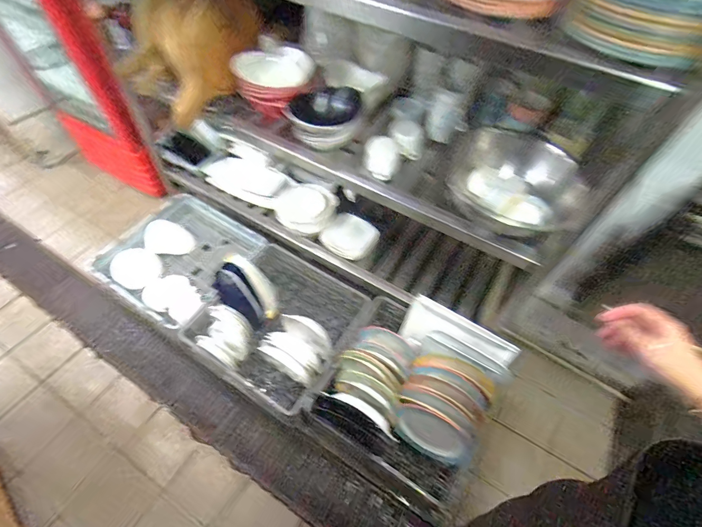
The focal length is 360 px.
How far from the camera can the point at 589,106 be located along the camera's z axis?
96.1cm

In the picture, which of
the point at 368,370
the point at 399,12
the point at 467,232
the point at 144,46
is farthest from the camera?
the point at 144,46

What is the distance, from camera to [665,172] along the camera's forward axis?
2.632 ft

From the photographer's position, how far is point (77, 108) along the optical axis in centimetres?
145.2

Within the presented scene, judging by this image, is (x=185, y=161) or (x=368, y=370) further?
(x=185, y=161)

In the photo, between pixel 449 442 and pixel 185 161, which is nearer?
pixel 449 442

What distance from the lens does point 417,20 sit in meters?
0.667

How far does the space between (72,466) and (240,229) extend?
931 millimetres

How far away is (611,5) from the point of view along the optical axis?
1.805 feet

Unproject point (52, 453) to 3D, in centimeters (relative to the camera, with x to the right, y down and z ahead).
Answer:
(-91.0, 57.9, 108.7)

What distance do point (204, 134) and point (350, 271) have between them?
0.818 meters

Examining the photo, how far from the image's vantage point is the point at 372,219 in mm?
1414

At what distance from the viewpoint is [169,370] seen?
1270 millimetres

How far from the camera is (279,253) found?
4.602ft

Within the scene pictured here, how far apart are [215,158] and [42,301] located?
2.868ft

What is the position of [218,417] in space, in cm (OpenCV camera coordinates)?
(-44.8, 52.0, 120.4)

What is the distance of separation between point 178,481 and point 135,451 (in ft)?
0.561

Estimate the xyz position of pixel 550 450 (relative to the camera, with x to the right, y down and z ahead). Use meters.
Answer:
(0.668, 0.626, 1.192)

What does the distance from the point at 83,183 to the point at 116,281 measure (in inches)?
28.25

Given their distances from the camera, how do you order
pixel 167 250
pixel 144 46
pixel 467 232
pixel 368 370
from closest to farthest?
pixel 467 232, pixel 368 370, pixel 144 46, pixel 167 250

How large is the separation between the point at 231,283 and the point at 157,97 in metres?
0.773

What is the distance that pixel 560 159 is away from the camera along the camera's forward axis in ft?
3.150

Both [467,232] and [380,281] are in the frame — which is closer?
[467,232]
